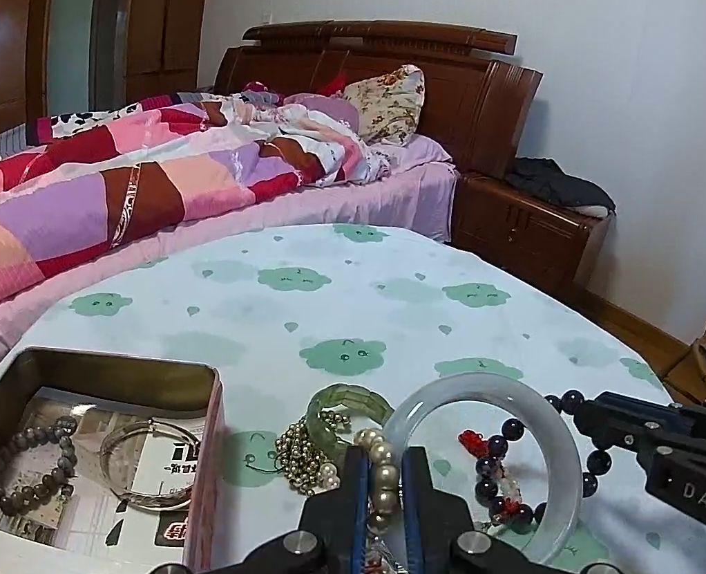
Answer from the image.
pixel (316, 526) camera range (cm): 8.1
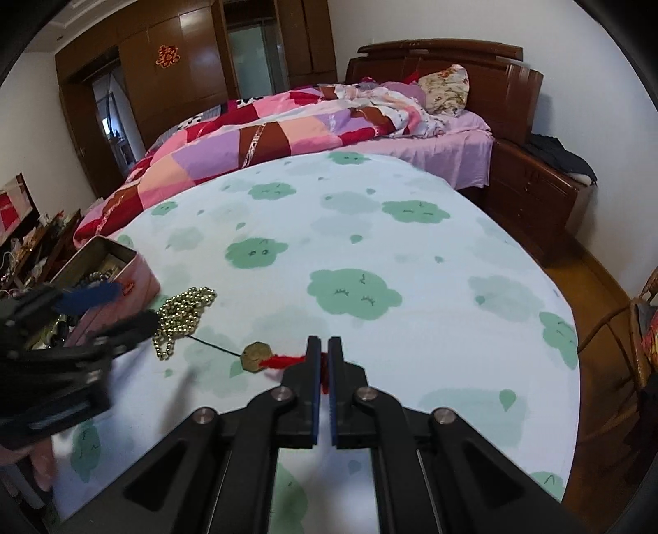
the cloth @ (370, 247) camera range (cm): 21.4
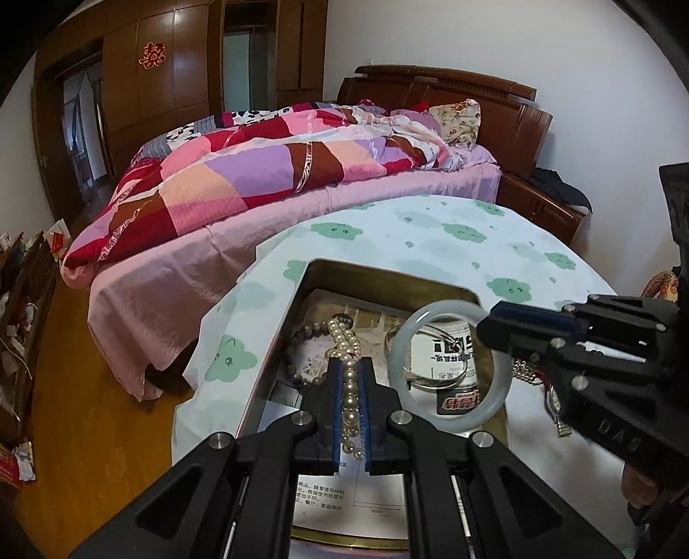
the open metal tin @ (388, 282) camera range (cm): 22.3
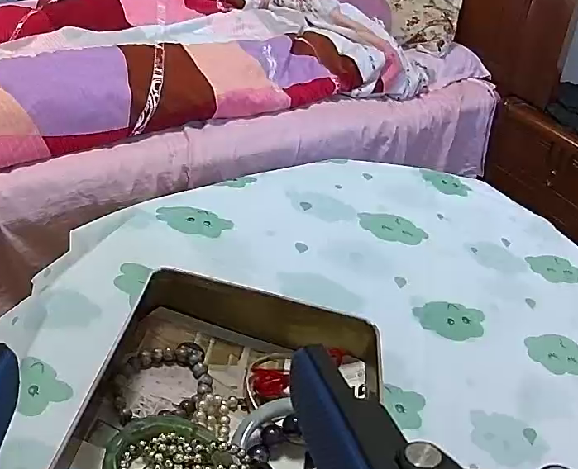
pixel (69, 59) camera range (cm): 80.1
